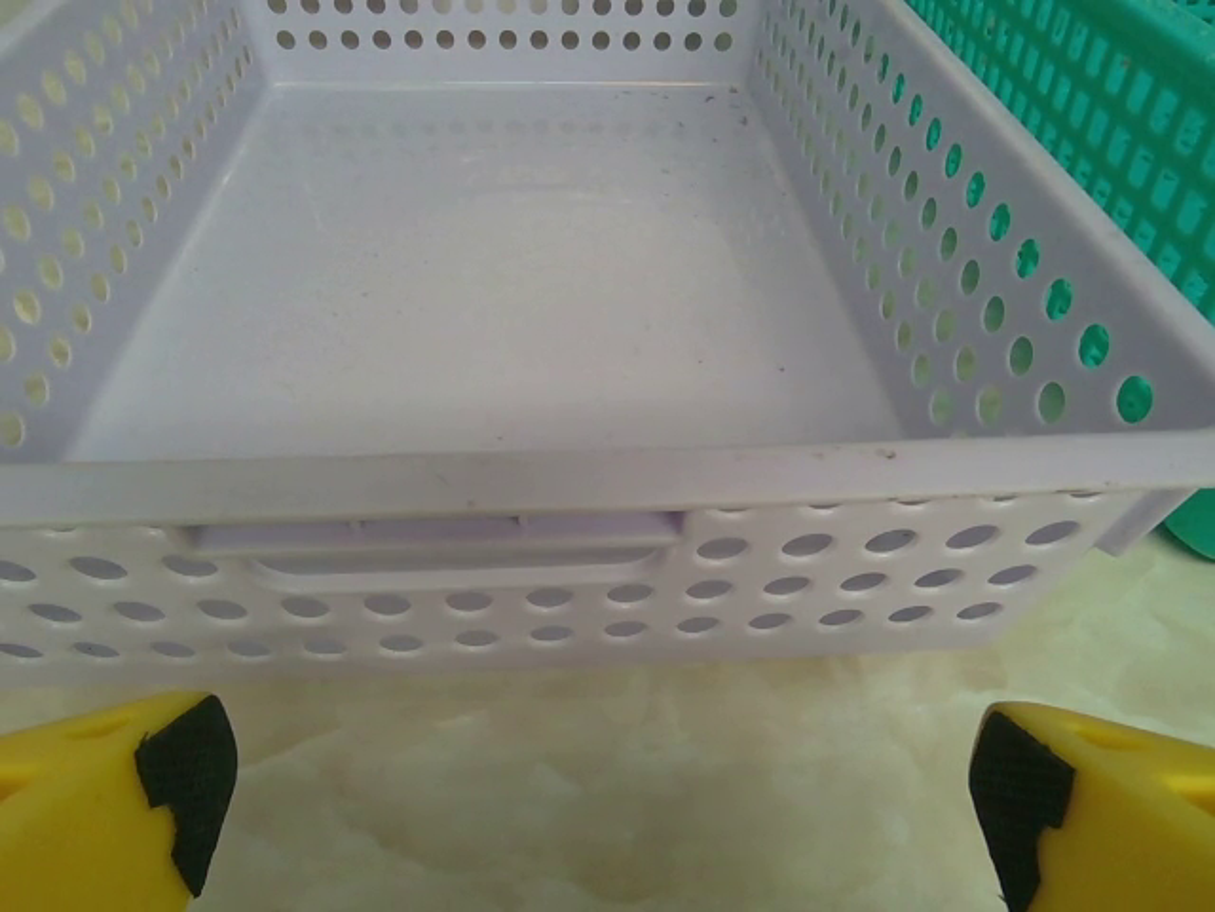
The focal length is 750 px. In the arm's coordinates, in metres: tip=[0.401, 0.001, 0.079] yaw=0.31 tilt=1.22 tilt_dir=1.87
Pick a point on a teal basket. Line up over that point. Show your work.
Teal basket: at (1107, 80)
Spot straight below the gripper: (584, 878)
Error right in the image ≈ 0.126 m
Error up in the image ≈ 0.161 m
Image right, in the arm's axes = (cos(yaw), sin(yaw)) = (cos(0.31), sin(0.31)) = (0.952, 0.305)
Image up, in the arm's axes = (-sin(yaw), cos(yaw)) = (-0.305, 0.952)
Move = error right · image right + error up · image up = 0.126 · (0.952, 0.305) + 0.161 · (-0.305, 0.952) = (0.071, 0.192) m
New position = tip + move = (0.401, 0.001) + (0.071, 0.192) = (0.472, 0.193) m
Length of the move = √(0.071² + 0.192²) = 0.205 m
Lined up to begin with (within 0.02 m)? 0.205 ≥ 0.02, so no
